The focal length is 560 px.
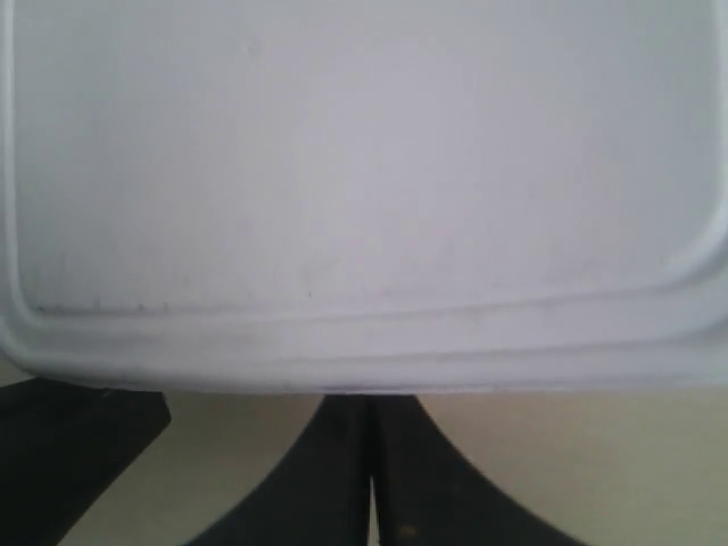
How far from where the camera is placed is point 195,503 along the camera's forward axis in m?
0.211

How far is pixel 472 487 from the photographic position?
7.3 centimetres

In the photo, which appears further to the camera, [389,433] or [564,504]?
[564,504]

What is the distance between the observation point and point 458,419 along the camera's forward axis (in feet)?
0.546

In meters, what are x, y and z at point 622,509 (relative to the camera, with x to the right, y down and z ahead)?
(0.066, 0.065, 0.143)

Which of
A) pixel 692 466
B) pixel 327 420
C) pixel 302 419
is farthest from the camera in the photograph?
pixel 302 419

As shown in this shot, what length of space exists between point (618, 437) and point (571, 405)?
13 millimetres

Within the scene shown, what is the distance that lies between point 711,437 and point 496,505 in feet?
0.316

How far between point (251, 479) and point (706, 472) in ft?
0.461

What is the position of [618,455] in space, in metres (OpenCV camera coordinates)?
(0.065, 0.052, 0.145)

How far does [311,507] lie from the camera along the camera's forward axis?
0.224 feet

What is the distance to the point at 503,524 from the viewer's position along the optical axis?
64 mm

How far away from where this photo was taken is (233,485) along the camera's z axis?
0.204 meters

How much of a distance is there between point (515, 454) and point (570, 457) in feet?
0.047

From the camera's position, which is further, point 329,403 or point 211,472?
point 211,472

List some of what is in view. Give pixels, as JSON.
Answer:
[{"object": "lid", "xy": [365, 172]}]

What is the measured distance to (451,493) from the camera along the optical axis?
0.234 feet

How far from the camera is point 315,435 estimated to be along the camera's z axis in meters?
0.088
